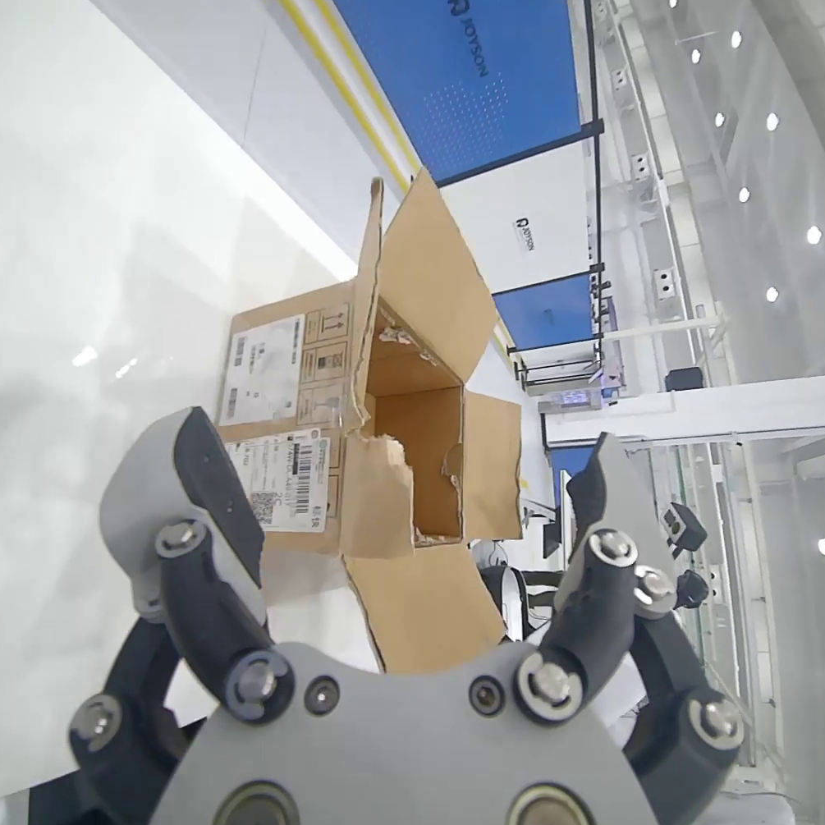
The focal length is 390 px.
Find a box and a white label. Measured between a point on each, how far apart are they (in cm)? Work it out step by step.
Box: at (322, 411), depth ≈ 32.3 cm
White label: at (282, 472), depth ≈ 33.2 cm
Offset across the image ≈ 6.3 cm
Depth offset = 33.2 - 32.3 = 0.9 cm
Total distance = √(offset across the image² + depth offset²) = √(6.3² + 0.9²) = 6.4 cm
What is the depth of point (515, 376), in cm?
544.9
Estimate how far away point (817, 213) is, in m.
5.606
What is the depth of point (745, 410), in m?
5.668
